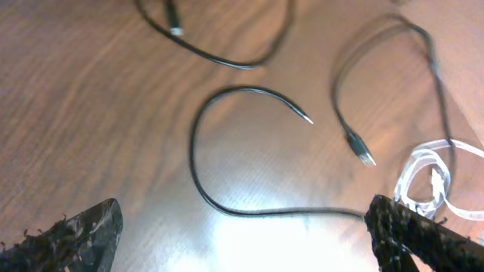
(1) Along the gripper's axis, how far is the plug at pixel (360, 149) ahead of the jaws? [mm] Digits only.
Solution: 201
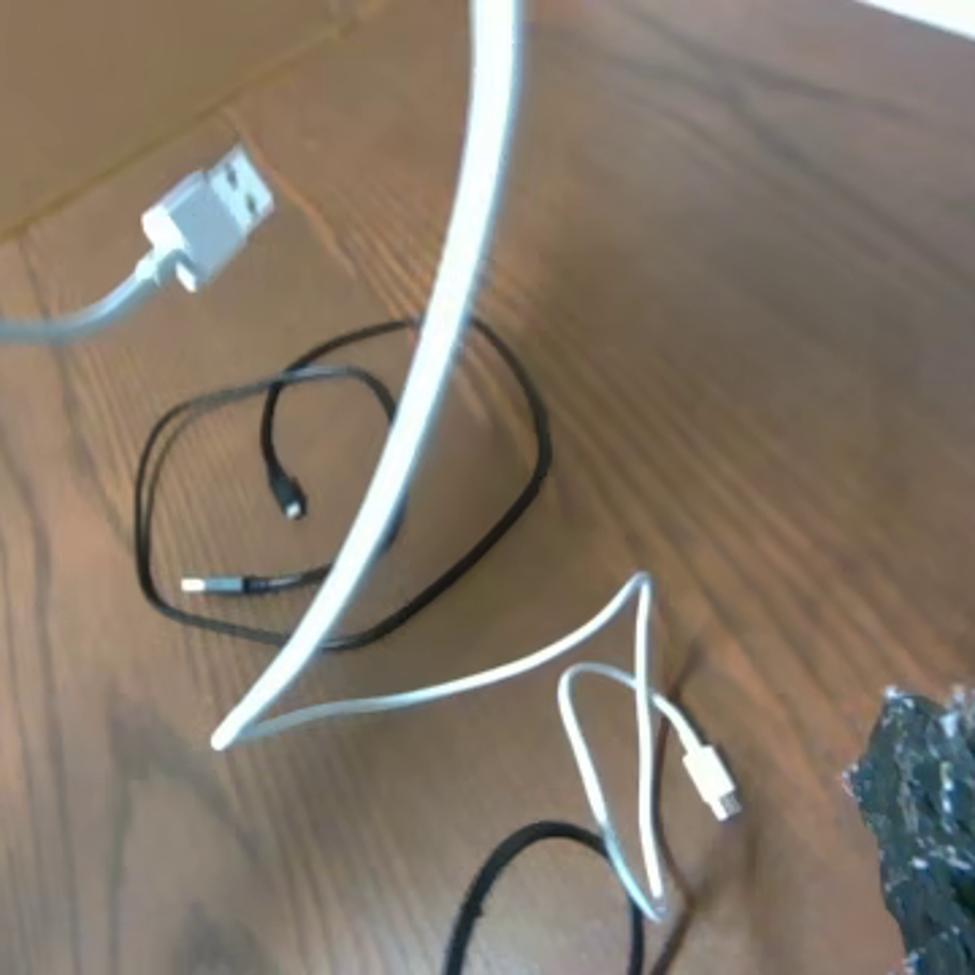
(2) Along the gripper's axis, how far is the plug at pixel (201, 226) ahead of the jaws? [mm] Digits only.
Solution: 82
